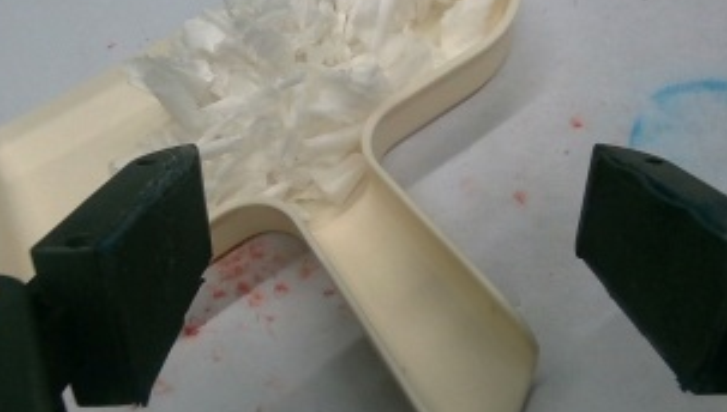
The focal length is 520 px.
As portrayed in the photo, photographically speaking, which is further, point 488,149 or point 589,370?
point 488,149

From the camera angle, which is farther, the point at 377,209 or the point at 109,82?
the point at 109,82

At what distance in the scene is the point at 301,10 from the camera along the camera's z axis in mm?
152

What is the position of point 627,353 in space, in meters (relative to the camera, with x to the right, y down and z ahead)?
(0.058, 0.032, 0.112)

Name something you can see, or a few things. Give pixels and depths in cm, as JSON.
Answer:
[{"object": "dustpan", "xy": [406, 274], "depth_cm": 13.1}]

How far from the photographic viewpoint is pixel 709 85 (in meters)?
0.14

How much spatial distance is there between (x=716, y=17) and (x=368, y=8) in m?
0.10

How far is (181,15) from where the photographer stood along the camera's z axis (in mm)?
206

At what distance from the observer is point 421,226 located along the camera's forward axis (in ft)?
0.45

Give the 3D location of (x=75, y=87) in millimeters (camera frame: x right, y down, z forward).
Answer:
(-108, -44, 194)

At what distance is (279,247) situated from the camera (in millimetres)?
142

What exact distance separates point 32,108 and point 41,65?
0.03 m

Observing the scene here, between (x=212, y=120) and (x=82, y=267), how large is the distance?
8.0 centimetres

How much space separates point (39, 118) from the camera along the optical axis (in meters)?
0.19

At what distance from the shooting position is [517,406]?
11.0cm

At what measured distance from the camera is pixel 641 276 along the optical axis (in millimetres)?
85

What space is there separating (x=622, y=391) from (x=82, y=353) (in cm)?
10.2
